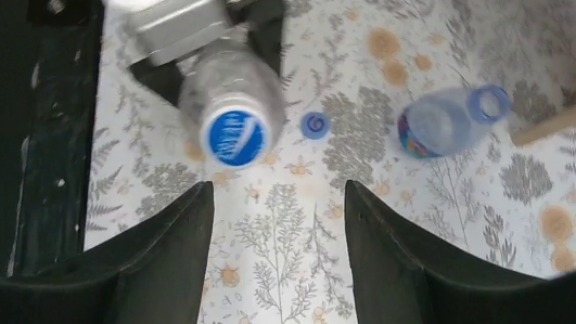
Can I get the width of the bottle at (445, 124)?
About 58 millimeters
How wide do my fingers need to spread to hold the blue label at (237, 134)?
About 23 millimeters
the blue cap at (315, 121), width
About 33 millimeters
